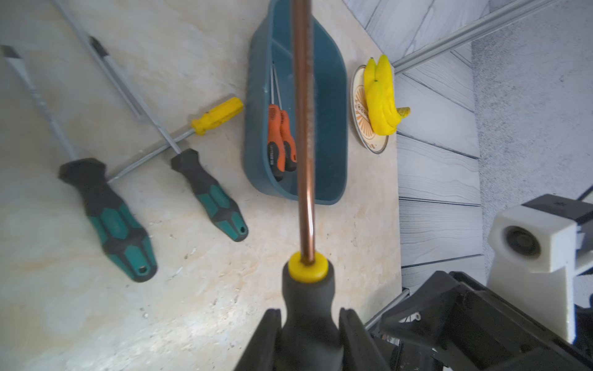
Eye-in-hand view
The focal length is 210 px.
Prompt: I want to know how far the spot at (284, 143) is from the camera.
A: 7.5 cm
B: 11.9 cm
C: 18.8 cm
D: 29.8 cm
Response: D

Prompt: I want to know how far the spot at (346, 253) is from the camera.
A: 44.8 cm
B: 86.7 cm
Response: A

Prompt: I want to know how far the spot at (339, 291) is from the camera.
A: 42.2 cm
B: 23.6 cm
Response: A

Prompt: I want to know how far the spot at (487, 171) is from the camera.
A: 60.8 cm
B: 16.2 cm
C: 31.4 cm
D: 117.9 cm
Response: A

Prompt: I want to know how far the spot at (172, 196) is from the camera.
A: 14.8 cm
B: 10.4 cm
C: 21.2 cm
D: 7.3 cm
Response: C

